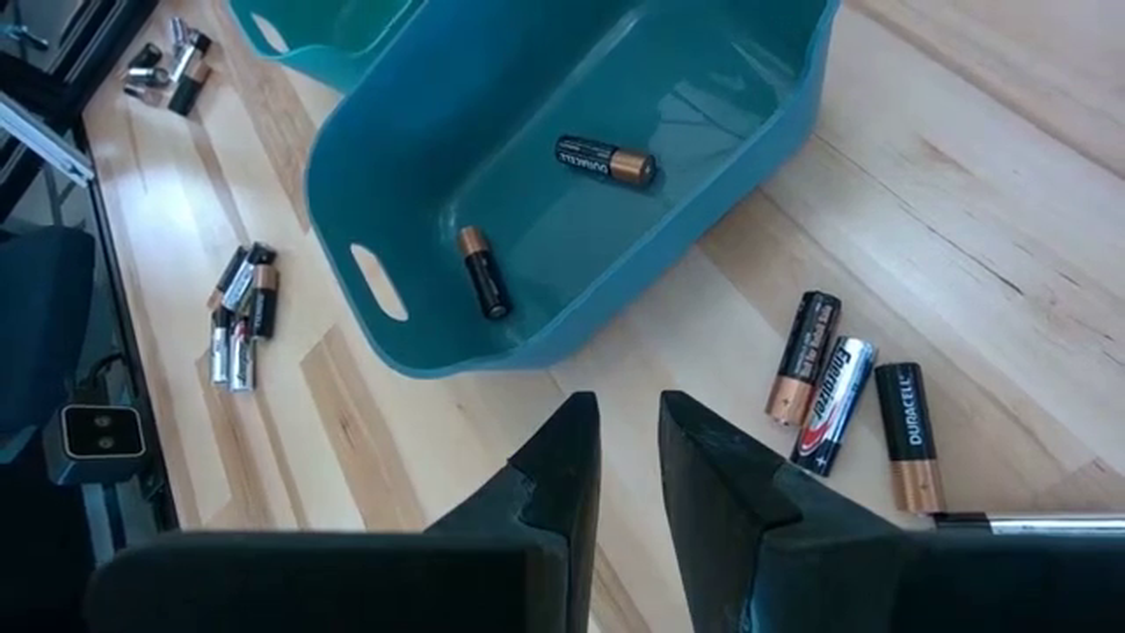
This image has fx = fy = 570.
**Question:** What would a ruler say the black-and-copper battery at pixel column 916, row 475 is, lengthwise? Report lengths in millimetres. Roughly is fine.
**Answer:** 48 millimeters

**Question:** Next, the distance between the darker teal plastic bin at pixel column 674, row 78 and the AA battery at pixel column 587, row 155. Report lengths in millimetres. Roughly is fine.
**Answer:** 54 millimeters

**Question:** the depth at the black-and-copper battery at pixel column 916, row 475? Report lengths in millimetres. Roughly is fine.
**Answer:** 183 millimeters

